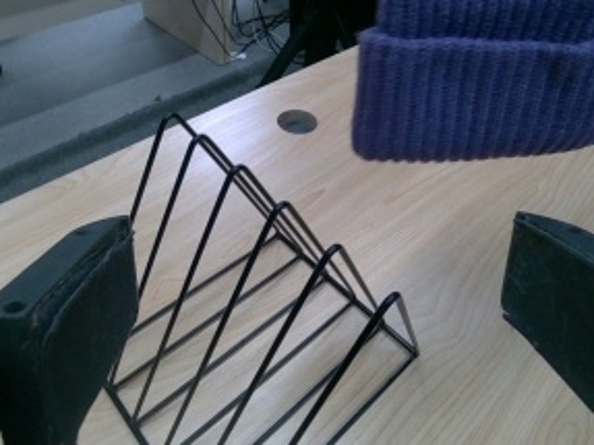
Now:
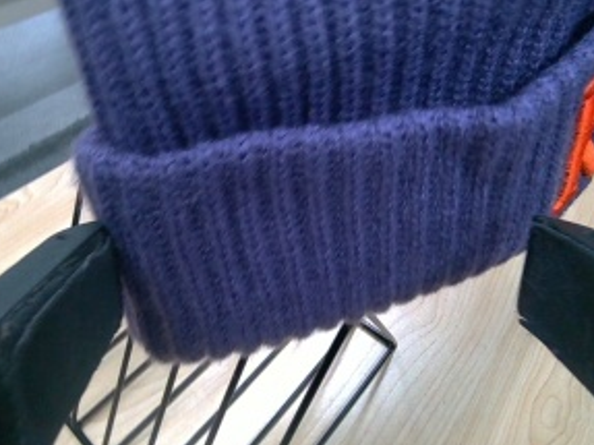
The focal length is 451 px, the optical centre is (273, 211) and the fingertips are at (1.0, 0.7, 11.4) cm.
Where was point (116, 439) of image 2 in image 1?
[149, 406]
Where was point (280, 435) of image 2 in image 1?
[296, 425]
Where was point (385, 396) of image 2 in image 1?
[403, 400]
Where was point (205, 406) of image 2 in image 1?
[232, 388]
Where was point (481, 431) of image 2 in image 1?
out of view
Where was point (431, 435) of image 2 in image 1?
[445, 443]
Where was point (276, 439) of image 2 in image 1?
[293, 428]
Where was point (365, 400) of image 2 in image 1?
[384, 400]
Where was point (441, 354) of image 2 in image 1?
[463, 368]
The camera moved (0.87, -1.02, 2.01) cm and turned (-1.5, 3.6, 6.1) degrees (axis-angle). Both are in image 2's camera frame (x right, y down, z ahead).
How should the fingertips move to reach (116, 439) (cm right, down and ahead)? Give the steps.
Match in image 1: (149, 406)
Lens distortion: small
Corrected for the turn = (149, 406) rotated by (1.5, -3.6, -6.1) degrees = (141, 409)
Disparity in y = 409 - 439 = -30 px
Pixels from centre = 409 - 211 = 198 px
Depth = (focal length * move down - pixels from centre * move ahead) / disparity = (451 * (-1.02) - 198 * 2.01) / (-30) = (-460.02 - 397.98) / (-30) = -858 / (-30) = 28.6 cm
Right of the camera = (x - centre x) * depth / focal length = (116 - 273) * 28.6 / 451 = -10.0 cm
Down from the camera = (y - centre y) * depth / focal length = (439 - 211) * 28.6 / 451 = 14.5 cm
From the fingertips = (right, down, depth) - fingertips = (-10.0, 14.5, 28.6) - (1.0, 0.7, 11.4) = (-11.0, 13.8, 17.2) cm
Between the fingers? no
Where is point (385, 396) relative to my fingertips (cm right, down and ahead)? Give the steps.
Match in image 1: (403, 400)
Lens distortion: small
Corrected for the turn = (403, 400) rotated by (1.5, -3.6, -6.1) degrees = (390, 370)
Disparity in y = 370 - 396 = -26 px
Pixels from centre = 370 - 211 = 159 px
Depth = (focal length * move down - pixels from centre * move ahead) / disparity = (451 * (-1.02) - 159 * 2.01) / (-26) = (-460.02 - 319.59) / (-26) = -779.61 / (-26) = 30.0 cm
Right of the camera = (x - centre x) * depth / focal length = (385 - 273) * 30.0 / 451 = 7.5 cm
Down from the camera = (y - centre y) * depth / focal length = (396 - 211) * 30.0 / 451 = 12.3 cm
From the fingertips = (right, down, depth) - fingertips = (7.5, 12.3, 30.0) - (1.0, 0.7, 11.4) = (6.5, 11.6, 18.6) cm
Between the fingers? no
